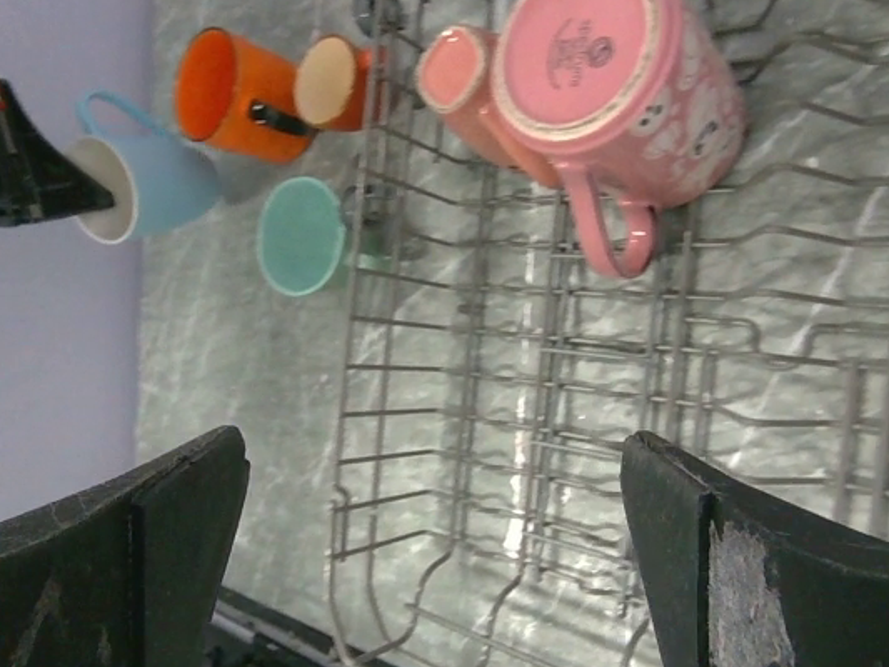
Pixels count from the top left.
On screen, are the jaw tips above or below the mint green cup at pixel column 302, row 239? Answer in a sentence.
The jaw tips appear below the mint green cup at pixel column 302, row 239 in the picture.
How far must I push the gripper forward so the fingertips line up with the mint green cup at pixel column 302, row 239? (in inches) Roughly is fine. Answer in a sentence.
In the pointing direction, the distance still to close between the jaws and the mint green cup at pixel column 302, row 239 is 13 inches.
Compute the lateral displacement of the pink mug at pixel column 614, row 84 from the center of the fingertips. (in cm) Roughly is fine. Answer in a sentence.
The left/right displacement of the pink mug at pixel column 614, row 84 relative to the tool tip is 6 centimetres to the right.
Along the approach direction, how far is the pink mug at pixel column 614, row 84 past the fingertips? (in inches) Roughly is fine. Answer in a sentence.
The pink mug at pixel column 614, row 84 lies ahead of the gripper tips, along the gripper axis, by 7 inches.
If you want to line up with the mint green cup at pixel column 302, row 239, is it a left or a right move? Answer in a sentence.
Compared with the jaws, the mint green cup at pixel column 302, row 239 is off to the left.
